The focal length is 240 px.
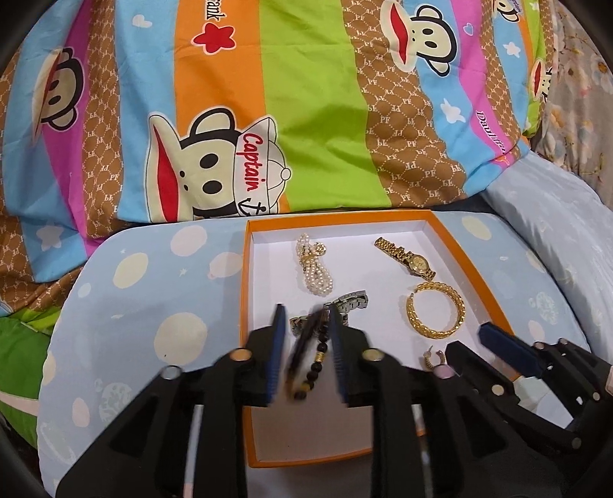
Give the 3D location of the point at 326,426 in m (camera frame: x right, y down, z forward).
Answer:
(0.013, 0.115, 0.121)

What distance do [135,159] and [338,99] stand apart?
0.313 metres

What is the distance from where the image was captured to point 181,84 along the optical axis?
0.764 ft

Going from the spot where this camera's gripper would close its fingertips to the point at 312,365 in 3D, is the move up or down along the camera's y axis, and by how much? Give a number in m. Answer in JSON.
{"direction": "down", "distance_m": 0.046}

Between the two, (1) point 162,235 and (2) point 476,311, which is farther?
(1) point 162,235

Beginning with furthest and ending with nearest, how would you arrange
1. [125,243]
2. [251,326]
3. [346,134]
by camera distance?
[346,134], [125,243], [251,326]

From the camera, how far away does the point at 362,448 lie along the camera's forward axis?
4.24 inches

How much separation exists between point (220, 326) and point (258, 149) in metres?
0.242

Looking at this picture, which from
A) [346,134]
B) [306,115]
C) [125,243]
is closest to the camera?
[125,243]

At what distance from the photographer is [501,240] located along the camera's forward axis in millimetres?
252

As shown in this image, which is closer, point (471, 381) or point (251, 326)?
point (471, 381)

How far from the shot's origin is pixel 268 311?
0.186m

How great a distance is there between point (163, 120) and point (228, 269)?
0.217m

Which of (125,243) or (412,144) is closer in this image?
(125,243)

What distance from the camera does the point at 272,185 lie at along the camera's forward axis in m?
0.320

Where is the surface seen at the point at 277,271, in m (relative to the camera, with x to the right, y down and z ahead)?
(-0.027, 0.021, 0.216)

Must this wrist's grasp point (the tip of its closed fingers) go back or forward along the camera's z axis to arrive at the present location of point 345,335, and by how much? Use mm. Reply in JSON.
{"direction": "back", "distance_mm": 37}

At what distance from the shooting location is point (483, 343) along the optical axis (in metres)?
0.118

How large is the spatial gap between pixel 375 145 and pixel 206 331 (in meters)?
0.335

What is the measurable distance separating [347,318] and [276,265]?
84 mm

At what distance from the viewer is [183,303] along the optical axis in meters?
0.188

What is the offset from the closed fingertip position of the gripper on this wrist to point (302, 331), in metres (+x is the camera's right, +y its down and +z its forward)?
(-0.003, 0.026, 0.035)

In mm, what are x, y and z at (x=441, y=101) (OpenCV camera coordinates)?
(260, -282, 332)

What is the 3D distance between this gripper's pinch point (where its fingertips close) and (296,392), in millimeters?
63

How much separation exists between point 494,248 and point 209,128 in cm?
41.6

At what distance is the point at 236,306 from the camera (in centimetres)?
18.8

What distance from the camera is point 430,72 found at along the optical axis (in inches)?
12.51
